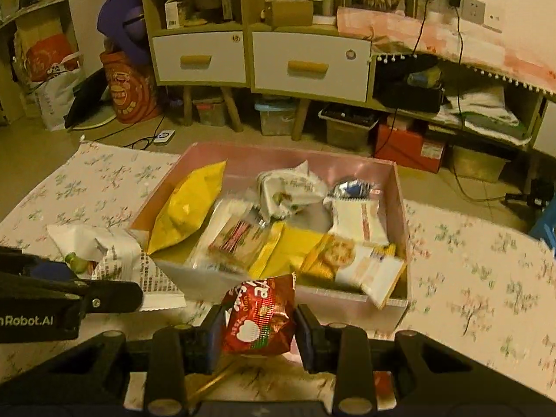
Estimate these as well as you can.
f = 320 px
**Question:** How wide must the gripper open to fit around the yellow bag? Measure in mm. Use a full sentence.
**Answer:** A grasp on the yellow bag requires a jaw opening of about 41 mm.

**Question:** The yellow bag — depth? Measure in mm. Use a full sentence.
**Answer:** The yellow bag lies at roughly 300 mm from the camera.

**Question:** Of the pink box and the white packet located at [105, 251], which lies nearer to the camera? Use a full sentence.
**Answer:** The pink box and the white packet located at [105, 251] differ in depth, and the closer of them is the white packet.

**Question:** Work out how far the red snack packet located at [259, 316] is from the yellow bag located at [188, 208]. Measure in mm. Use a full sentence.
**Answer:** From the red snack packet located at [259, 316] to the yellow bag it is 190 mm.

